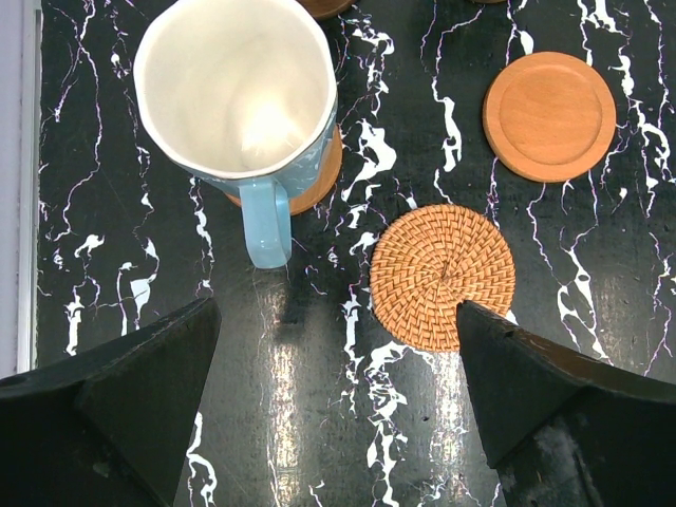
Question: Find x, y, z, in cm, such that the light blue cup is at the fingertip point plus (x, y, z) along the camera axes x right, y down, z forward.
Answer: -5.7, -11.9, 8.4

